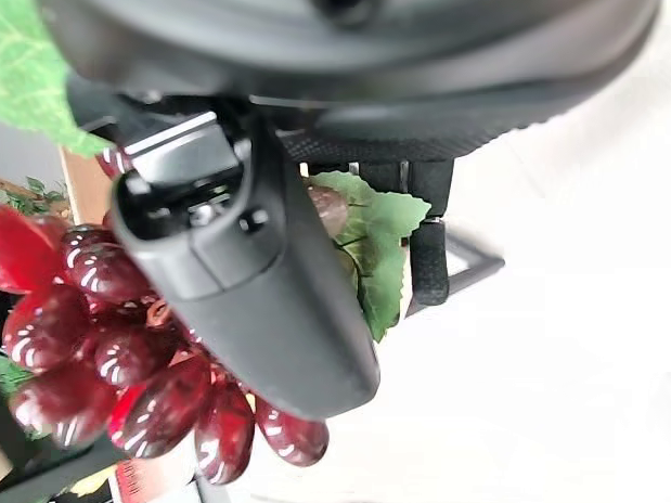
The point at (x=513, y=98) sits 0.051 m from the camera.
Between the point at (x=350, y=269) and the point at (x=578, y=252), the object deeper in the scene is the point at (x=578, y=252).
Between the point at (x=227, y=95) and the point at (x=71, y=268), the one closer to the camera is the point at (x=227, y=95).
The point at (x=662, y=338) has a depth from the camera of 0.460 m.
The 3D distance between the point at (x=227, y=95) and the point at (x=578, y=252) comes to 0.622 m.
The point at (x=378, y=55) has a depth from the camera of 0.044 m.
